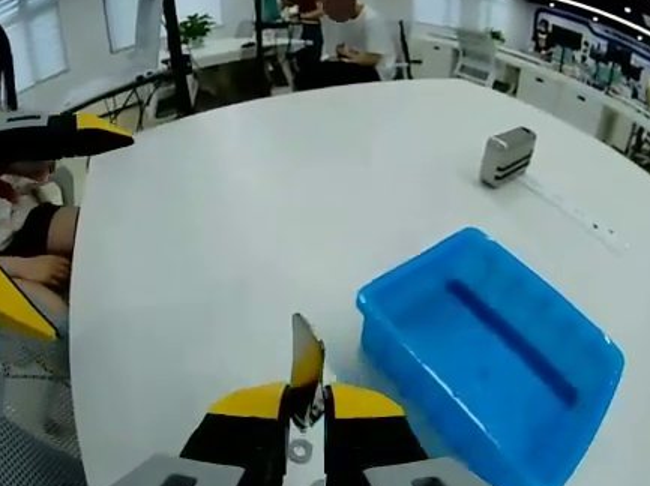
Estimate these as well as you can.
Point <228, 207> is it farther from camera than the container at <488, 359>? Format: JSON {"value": true}
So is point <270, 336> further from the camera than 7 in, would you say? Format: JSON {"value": true}
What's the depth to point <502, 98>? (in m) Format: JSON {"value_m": 0.789}
